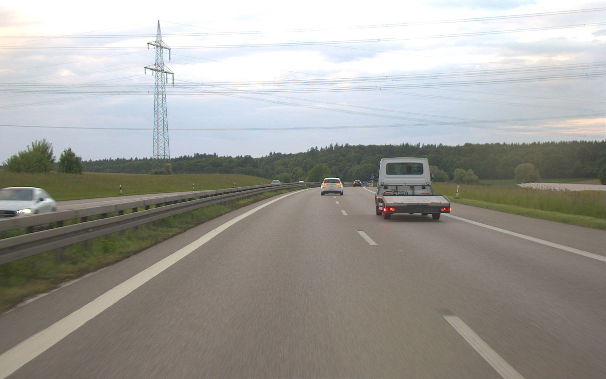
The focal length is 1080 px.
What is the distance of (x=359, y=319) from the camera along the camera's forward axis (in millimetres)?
11660

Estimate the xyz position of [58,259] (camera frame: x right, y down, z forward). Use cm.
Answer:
(-376, 114, 1679)

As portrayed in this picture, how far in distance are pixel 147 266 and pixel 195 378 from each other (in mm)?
10051

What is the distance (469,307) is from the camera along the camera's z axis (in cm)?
1269

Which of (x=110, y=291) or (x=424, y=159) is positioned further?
(x=424, y=159)

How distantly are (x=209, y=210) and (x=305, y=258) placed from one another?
1840 cm

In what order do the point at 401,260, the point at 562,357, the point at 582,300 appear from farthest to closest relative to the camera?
the point at 401,260 > the point at 582,300 > the point at 562,357

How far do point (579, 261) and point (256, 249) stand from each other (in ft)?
21.6

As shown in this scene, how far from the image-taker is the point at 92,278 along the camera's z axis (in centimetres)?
1592

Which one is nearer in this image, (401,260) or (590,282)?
(590,282)

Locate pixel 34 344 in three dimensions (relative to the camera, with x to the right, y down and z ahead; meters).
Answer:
(-2.39, 1.42, 9.69)

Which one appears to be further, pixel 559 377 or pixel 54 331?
pixel 54 331

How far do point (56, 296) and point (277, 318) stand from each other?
3466mm

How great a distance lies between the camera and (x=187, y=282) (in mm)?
15346

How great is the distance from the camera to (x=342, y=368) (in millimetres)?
8678

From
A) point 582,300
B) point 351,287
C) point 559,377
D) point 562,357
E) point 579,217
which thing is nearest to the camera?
point 559,377

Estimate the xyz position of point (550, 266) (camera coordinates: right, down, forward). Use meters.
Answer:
(4.24, 1.36, 18.41)

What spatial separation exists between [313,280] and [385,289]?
4.63ft

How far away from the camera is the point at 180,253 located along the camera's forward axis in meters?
20.8

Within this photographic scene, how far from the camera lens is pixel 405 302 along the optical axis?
13.1 m

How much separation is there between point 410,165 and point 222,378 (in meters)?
31.3

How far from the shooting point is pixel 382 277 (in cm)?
1638

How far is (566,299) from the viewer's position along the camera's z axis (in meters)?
13.5
